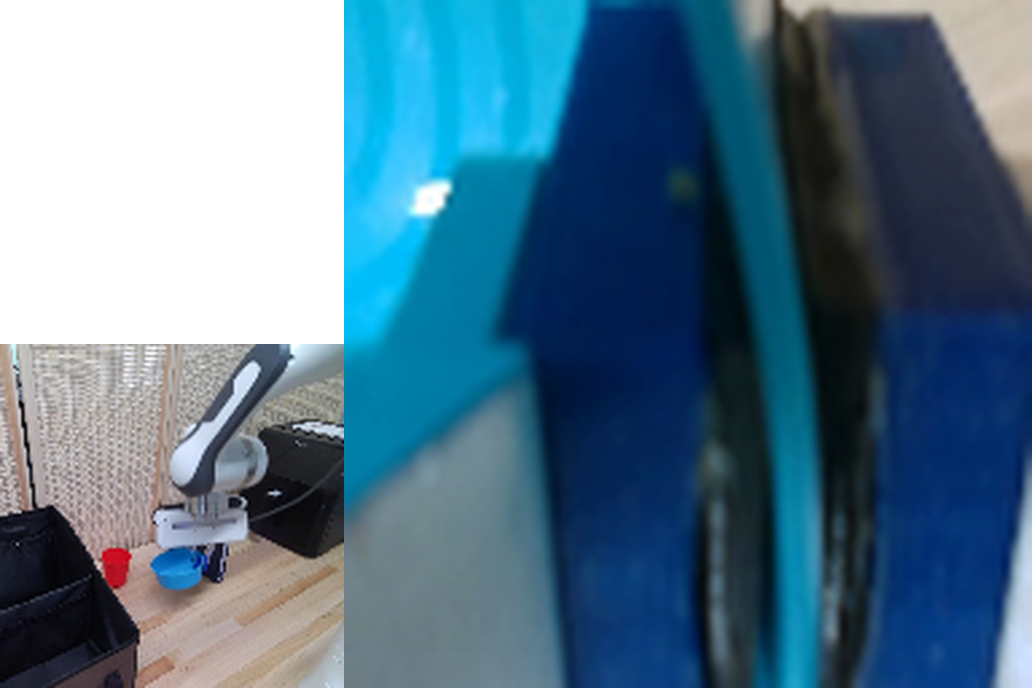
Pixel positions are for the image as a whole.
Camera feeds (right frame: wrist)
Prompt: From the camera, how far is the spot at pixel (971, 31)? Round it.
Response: approx. 20 cm

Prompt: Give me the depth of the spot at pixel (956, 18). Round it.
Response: approx. 19 cm

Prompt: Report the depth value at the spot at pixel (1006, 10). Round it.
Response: approx. 19 cm

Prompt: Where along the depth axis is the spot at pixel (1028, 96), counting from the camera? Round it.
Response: approx. 20 cm

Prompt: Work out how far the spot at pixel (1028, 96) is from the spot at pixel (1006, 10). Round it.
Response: approx. 2 cm

